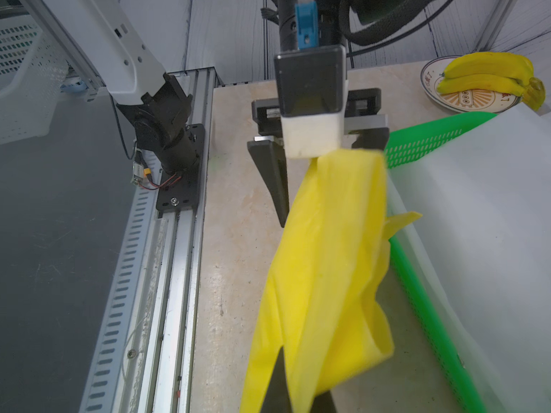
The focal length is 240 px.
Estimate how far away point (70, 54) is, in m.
0.508
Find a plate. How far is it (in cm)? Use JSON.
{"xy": [479, 99], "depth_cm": 49.6}
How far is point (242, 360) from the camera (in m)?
0.301
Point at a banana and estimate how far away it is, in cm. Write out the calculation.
Location: (502, 64)
Endpoints: (450, 62), (533, 71)
Apparent span = sqrt((533 - 450)**2 + (71 - 62)**2) = 83 px
Real span ~ 15.7 cm
Depth = focal length * real span / apparent span = 240 * 15.7 / 83 = 45.4 cm
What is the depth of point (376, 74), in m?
0.573
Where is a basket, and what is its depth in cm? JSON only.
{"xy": [415, 141], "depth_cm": 34.0}
